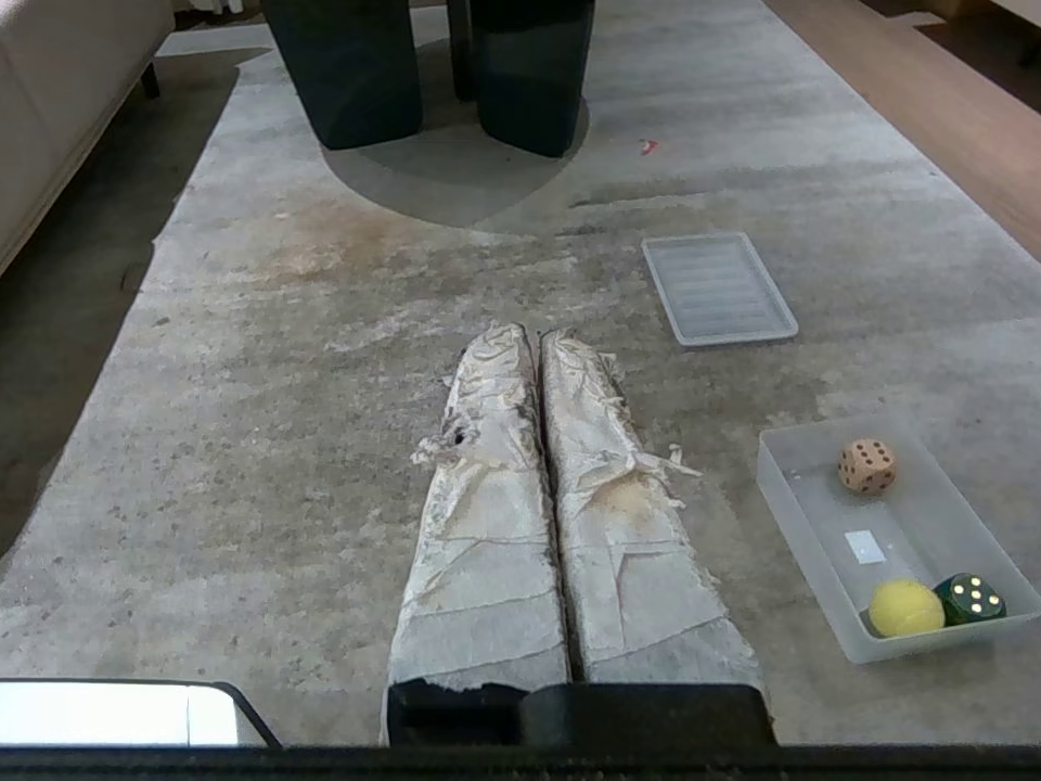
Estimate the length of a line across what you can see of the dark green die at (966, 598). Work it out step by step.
Physical size ≈ 5.5 cm
Opposite edges: (942, 603), (998, 592)
Size in the image = sqrt((998 - 942)^2 + (603 - 592)^2) = 57 px
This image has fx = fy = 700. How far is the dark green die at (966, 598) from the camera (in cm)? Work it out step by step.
Depth = focal length * physical size / size in the image = 700 * 5.5 / 57 = 67.5 cm
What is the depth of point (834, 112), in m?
1.53
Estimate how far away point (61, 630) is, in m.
0.81
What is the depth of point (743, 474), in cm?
88.2
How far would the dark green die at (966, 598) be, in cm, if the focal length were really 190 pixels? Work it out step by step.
Depth = focal length * physical size / size in the image = 190 * 5.5 / 57 = 18.3 cm
